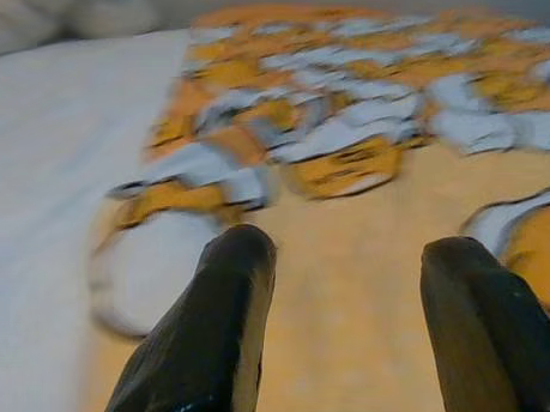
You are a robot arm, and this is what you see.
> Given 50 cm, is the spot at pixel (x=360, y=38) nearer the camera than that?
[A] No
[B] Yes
[A]
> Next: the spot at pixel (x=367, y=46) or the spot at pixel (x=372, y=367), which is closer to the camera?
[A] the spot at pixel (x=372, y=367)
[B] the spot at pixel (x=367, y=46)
[A]
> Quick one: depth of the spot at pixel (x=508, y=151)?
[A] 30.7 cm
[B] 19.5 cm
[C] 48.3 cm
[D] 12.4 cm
[C]
